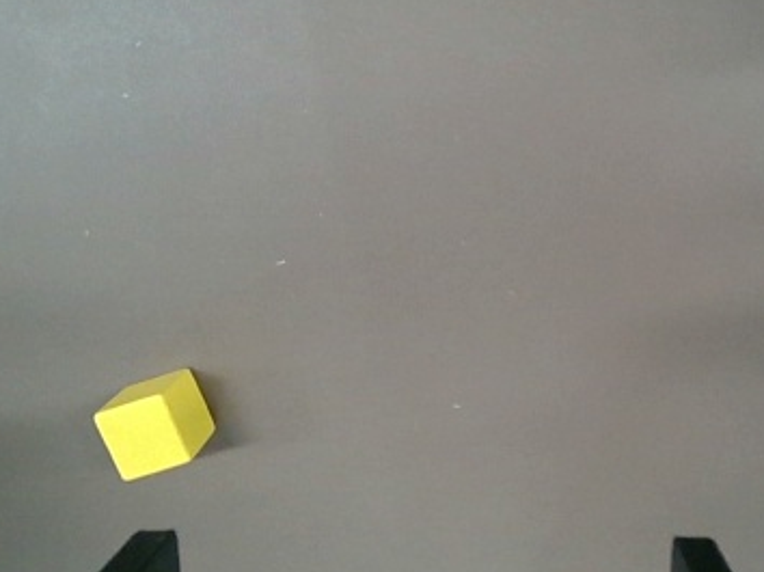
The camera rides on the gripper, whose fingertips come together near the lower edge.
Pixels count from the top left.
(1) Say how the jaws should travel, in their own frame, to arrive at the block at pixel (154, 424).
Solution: left: 19.4 cm, down: 8.7 cm, forward: 34.9 cm
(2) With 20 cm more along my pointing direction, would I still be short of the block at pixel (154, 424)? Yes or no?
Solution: yes
